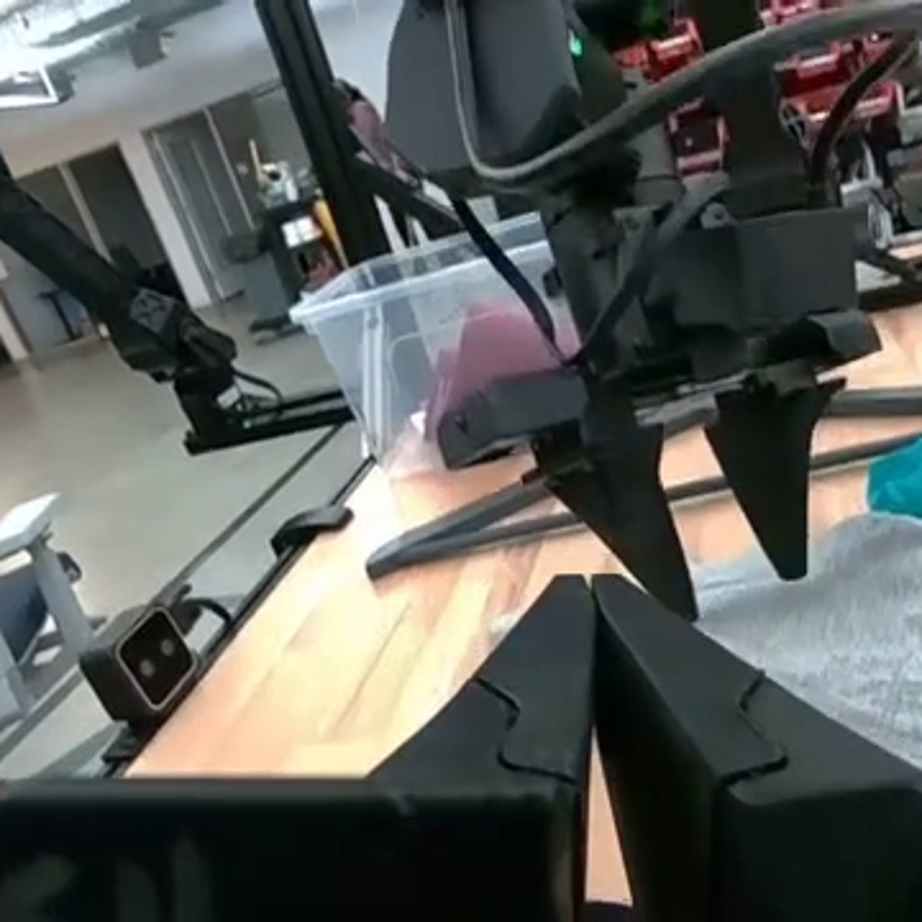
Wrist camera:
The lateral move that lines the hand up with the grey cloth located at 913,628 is 5.7 inches to the right.
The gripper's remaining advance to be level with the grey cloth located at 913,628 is 6.9 inches.
